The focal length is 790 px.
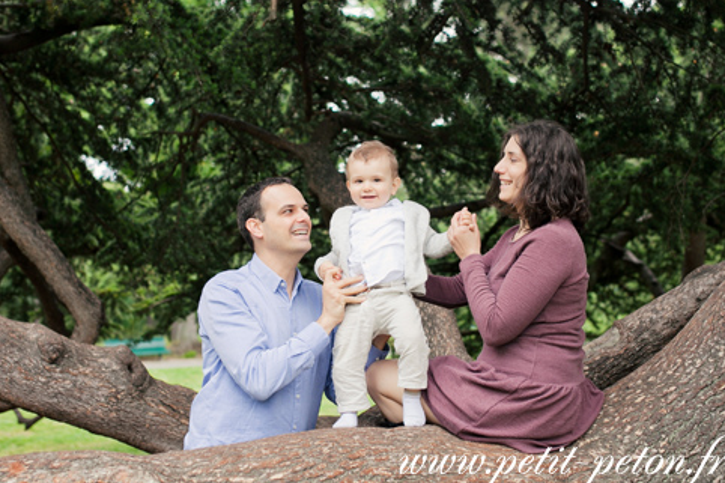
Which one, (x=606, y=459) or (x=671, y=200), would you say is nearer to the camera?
(x=606, y=459)

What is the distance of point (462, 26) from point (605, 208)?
3295 mm

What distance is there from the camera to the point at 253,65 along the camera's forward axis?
6.07m

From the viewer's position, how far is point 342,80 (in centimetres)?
645

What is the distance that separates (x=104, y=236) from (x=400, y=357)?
545 cm

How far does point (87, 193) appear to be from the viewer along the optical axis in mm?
7324

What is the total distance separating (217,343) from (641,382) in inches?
67.4

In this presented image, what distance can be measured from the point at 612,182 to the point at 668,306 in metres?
3.59

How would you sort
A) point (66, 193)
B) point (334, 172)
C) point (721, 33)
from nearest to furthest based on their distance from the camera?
1. point (721, 33)
2. point (334, 172)
3. point (66, 193)

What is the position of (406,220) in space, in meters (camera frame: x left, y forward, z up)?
(-0.20, 3.52, 0.10)

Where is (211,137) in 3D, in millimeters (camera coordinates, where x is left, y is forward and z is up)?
(1492, 7719, 1026)

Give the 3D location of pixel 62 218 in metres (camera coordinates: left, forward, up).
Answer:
(2.93, 7.66, 0.22)

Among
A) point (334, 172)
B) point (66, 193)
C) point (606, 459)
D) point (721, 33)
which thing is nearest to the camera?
point (606, 459)

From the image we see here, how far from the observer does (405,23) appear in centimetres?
522

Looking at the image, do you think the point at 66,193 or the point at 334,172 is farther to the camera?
the point at 66,193

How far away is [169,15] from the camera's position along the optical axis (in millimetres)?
5301

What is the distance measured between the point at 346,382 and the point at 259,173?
4335 millimetres

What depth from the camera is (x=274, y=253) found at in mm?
3431

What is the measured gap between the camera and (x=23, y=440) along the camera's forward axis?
1295 cm

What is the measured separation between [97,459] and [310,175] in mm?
3928

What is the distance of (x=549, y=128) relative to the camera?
10.4 ft

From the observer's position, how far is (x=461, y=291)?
3.82 meters

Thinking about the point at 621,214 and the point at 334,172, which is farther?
the point at 621,214
